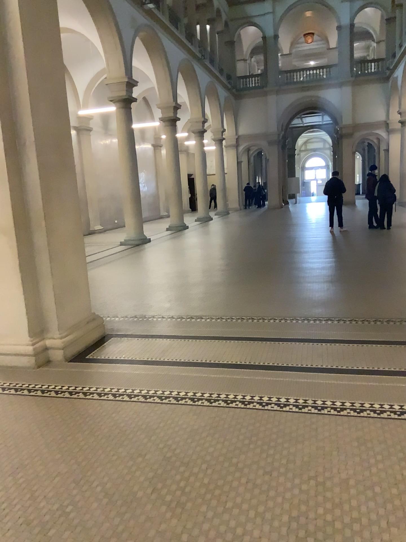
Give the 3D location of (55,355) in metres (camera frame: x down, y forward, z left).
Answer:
(0.86, 4.25, 1.39)

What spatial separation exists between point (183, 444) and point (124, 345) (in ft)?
6.51

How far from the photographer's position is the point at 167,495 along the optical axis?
89.6 inches

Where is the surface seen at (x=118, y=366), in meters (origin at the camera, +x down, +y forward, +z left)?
(0.91, 4.05, 0.76)

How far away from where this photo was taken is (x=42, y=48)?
4027mm

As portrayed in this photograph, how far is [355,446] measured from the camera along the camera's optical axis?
2.57 meters

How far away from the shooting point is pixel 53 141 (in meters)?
4.19

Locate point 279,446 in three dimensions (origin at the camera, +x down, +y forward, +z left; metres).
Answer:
(1.06, 2.63, -0.45)

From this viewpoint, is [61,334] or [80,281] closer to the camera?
[61,334]

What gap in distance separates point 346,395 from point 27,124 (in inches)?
137

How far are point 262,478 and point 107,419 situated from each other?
1209mm

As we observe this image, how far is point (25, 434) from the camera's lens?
295 centimetres

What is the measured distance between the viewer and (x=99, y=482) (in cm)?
240

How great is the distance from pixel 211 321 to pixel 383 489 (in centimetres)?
291

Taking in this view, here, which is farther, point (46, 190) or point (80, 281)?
point (80, 281)

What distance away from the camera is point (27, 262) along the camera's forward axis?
4.12 m

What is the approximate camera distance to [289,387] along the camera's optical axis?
11.1ft

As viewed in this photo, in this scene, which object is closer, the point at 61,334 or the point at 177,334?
the point at 61,334

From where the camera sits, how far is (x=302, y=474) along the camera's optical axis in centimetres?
237

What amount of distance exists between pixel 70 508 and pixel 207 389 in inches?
56.6

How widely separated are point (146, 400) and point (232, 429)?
783 millimetres
